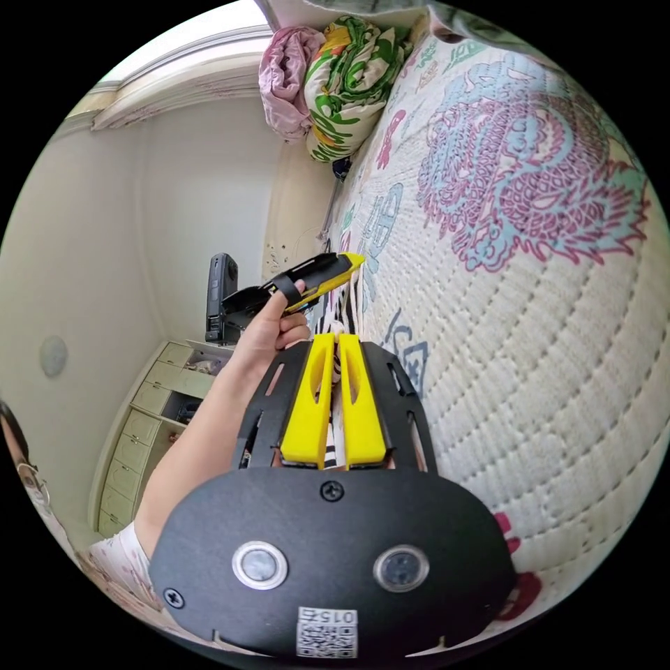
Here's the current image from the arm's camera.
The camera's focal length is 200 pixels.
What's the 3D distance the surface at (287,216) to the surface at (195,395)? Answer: 2.68 m
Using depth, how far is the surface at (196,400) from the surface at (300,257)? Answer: 2.55 m
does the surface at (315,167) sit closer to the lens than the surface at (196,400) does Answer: Yes
